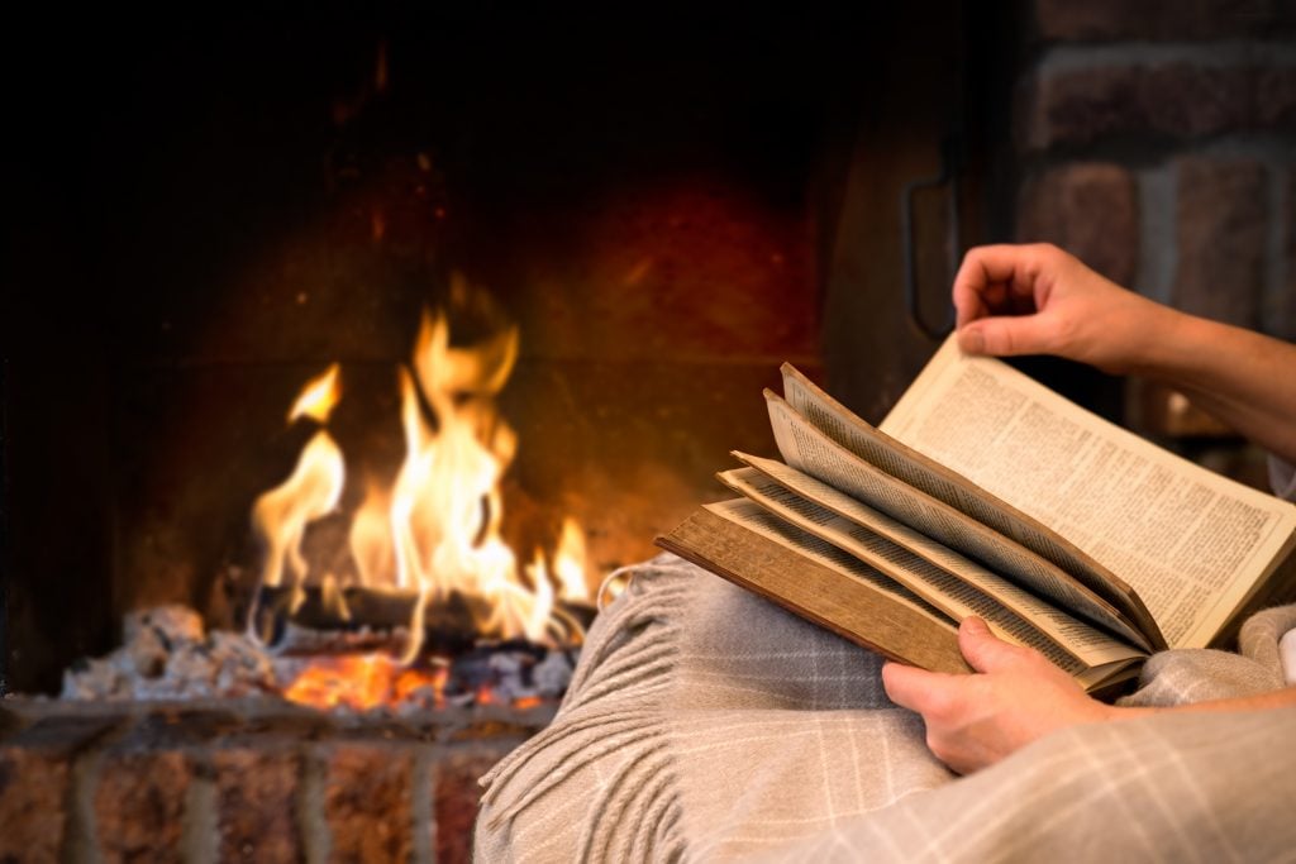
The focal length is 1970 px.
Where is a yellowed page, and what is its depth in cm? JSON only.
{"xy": [923, 558], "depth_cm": 107.2}
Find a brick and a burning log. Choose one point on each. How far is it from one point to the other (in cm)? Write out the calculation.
Brick: at (1134, 103), depth ≈ 148.2 cm
Burning log: at (389, 614), depth ≈ 166.7 cm
Difference across the image ≈ 71.1 cm
Depth difference = 166.7 - 148.2 = 18.5 cm
Distance = √(difference across the image² + depth difference²) = √(71.1² + 18.5²) = 73.5 cm
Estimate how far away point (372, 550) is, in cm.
174.7
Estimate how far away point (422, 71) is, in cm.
170.2
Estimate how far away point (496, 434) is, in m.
1.748
